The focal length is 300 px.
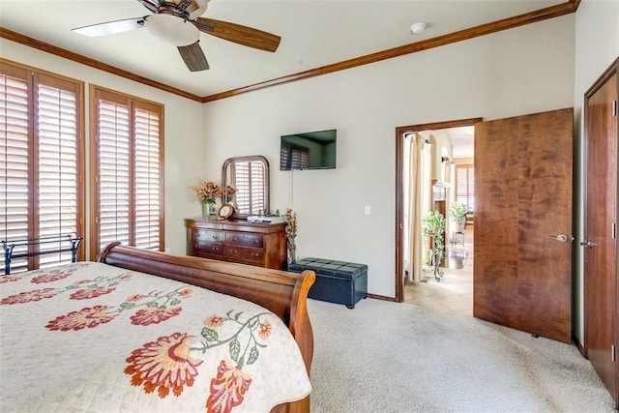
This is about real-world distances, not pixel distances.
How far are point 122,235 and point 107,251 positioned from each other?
179 centimetres

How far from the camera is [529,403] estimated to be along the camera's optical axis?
179cm

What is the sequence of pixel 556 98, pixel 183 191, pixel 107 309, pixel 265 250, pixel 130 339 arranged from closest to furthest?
pixel 130 339, pixel 107 309, pixel 556 98, pixel 265 250, pixel 183 191

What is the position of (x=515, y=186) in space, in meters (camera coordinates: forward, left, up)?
(2.72, -1.89, 0.19)

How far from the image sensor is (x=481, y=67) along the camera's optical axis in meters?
3.05

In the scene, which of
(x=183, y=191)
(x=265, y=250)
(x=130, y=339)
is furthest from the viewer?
(x=183, y=191)

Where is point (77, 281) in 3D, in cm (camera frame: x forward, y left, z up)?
(181, 141, -46)

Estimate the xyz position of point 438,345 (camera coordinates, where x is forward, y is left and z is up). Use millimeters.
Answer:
(2504, -1086, -1171)

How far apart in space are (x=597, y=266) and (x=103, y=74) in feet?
17.8

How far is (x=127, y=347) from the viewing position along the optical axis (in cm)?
101

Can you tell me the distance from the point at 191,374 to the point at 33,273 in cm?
180

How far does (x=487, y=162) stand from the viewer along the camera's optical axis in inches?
114

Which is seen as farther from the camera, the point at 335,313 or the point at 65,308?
the point at 335,313

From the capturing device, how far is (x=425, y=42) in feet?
10.7

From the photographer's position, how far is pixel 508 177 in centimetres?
277

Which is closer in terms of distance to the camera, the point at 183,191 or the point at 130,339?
the point at 130,339

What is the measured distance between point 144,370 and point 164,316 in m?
0.36

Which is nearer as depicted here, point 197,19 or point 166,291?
point 166,291

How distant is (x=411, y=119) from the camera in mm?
3430

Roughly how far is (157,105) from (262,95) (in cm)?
157

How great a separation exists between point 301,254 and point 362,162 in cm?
156

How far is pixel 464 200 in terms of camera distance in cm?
1048

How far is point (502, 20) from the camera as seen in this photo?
288 centimetres
